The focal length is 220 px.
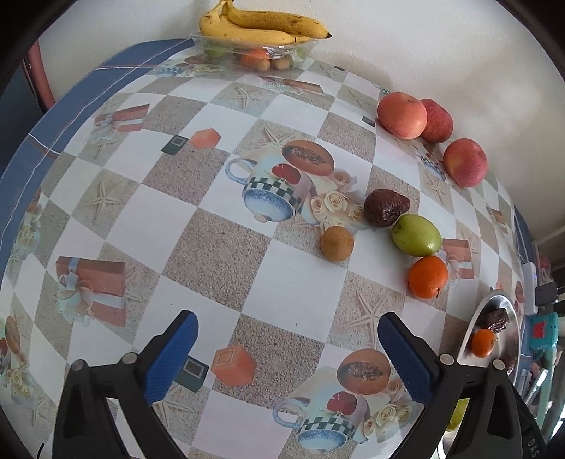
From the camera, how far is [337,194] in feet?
0.637

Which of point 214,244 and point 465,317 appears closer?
point 214,244

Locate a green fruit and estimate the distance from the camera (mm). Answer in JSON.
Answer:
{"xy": [417, 234], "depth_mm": 162}

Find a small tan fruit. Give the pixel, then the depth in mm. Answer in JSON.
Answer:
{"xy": [337, 243], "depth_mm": 156}

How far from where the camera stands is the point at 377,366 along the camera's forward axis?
15.3 cm

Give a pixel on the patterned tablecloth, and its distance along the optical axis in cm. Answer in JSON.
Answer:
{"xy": [211, 219], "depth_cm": 16.5}

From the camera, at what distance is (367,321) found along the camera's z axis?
6.45 inches

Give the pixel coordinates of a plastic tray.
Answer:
(254, 46)

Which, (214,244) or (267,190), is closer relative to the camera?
(214,244)

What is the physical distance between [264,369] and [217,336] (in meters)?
0.041

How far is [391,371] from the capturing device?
153 millimetres

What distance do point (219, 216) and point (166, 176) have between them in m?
0.069

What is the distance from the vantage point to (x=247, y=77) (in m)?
0.234

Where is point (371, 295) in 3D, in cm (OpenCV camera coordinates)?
(7.2, 4.0, 17.1)

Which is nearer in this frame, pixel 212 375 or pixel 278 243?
pixel 212 375

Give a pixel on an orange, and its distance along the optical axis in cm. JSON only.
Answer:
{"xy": [427, 276], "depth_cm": 15.4}

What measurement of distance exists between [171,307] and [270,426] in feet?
0.380

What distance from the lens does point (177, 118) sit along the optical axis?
0.189 metres

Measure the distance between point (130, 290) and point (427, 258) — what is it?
24.6 cm

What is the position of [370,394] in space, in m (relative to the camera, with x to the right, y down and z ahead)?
(0.071, 0.123, 0.143)

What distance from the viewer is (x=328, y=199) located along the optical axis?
0.190 metres

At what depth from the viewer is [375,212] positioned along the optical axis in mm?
172

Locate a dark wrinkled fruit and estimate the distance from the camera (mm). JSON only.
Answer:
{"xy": [386, 207], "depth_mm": 167}
